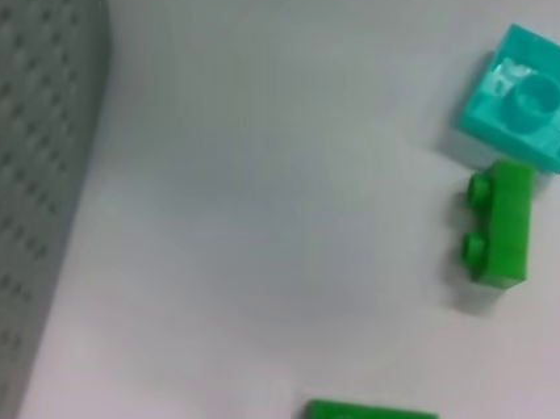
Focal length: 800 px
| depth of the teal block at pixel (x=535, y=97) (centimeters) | 22.6 |
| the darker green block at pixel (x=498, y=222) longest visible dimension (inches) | 1.3 |
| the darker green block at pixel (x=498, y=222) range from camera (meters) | 0.209 |
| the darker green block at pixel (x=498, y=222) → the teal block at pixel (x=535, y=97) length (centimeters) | 4.1 |
